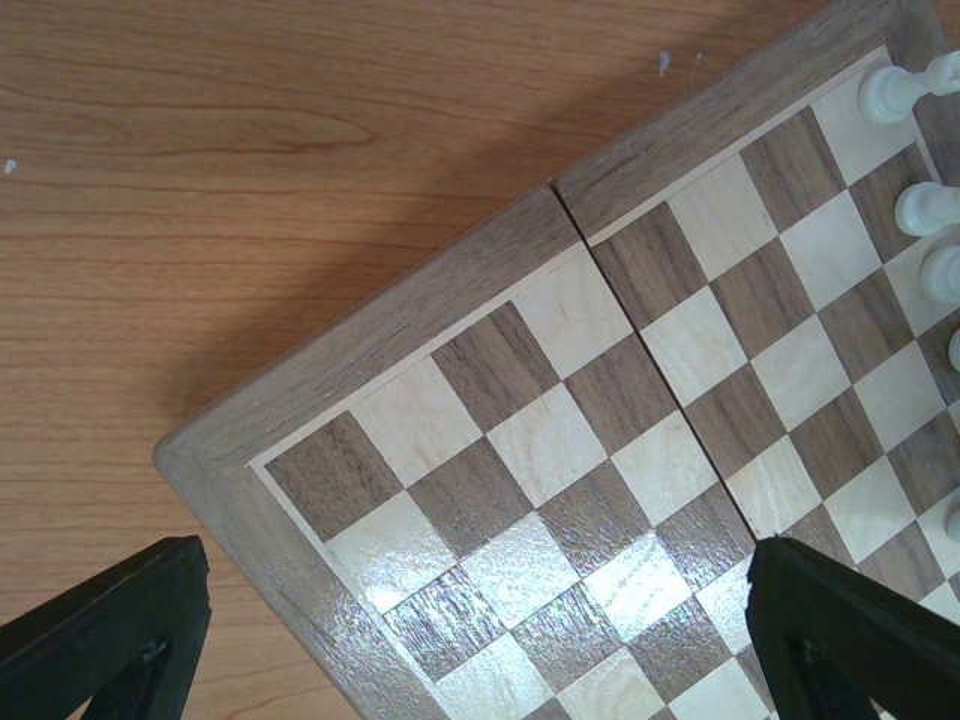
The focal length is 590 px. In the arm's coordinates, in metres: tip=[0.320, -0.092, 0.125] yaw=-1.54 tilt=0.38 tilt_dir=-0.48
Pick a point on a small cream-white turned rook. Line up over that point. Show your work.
Small cream-white turned rook: at (891, 90)
Spot straight below the gripper: (424, 445)
Gap right in the picture ≈ 0.153 m
Gap up in the picture ≈ 0.112 m
Picture right, in the arm's axes = (cos(yaw), sin(yaw)) = (cos(-1.54), sin(-1.54)) = (0.031, -1.000)
Picture up, in the arm's axes = (-sin(yaw), cos(yaw)) = (1.000, 0.031)
Move = gap right × picture right + gap up × picture up = 0.153 × (0.031, -1.000) + 0.112 × (1.000, 0.031) = (0.117, -0.150) m
New position = tip + move = (0.320, -0.092) + (0.117, -0.150) = (0.437, -0.242) m
Distance to move = √(0.117² + (-0.150)²) = 0.190 m
Lined up already (within 0.02 m)? 0.190 ≥ 0.02, so no
